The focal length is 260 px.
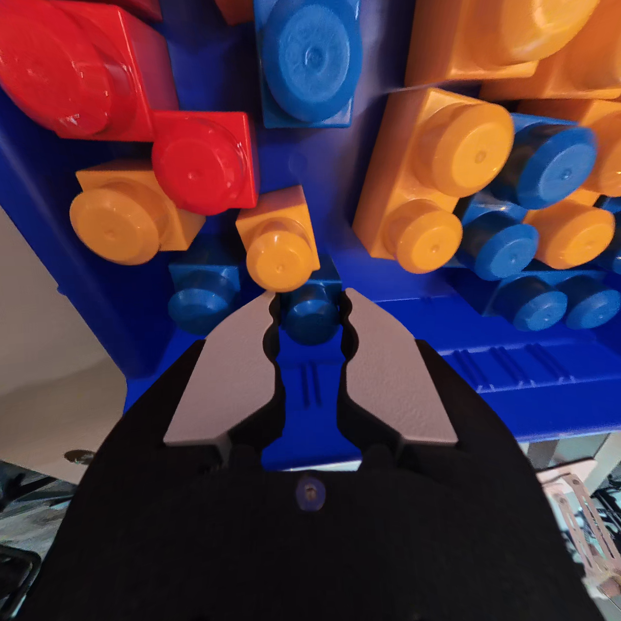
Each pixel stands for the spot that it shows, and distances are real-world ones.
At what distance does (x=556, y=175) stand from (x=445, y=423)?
95 millimetres

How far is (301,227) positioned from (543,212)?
10.8cm

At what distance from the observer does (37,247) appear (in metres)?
0.097

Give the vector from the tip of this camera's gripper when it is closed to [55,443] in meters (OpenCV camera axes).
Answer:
(-0.258, 0.144, 0.120)

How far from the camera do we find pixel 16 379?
0.205 m

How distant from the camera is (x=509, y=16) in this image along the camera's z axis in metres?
0.067

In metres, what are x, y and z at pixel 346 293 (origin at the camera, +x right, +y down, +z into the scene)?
(0.017, -0.008, 0.121)

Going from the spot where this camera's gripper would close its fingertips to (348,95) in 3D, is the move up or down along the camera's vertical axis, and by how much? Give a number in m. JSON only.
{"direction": "up", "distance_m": 0.052}

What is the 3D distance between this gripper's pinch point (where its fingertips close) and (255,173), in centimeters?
6.5

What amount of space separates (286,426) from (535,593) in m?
0.102

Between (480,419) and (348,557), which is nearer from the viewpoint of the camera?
(348,557)

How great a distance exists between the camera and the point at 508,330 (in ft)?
0.554

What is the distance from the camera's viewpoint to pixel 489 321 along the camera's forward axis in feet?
0.572

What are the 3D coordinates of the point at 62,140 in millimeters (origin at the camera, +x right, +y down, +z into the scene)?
(-91, -62, 95)

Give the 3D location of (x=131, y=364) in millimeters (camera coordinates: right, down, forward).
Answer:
(-95, 29, 138)

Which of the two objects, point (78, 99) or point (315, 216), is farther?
point (315, 216)

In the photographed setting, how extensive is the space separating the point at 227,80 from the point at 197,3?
0.022m

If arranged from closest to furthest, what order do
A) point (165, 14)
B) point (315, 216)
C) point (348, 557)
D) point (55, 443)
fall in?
point (348, 557) < point (165, 14) < point (315, 216) < point (55, 443)

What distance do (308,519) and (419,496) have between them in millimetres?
21

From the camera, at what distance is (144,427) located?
6.5 cm

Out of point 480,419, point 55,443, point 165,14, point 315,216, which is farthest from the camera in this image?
point 55,443

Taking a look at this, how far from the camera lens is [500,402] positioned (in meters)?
0.135

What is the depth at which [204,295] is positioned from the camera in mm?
112

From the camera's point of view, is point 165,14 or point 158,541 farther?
point 165,14

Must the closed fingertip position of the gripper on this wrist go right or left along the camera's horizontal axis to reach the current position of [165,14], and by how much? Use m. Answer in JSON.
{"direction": "left", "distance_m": 0.054}

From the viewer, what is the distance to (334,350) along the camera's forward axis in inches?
6.24

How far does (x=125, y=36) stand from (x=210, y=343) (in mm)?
93
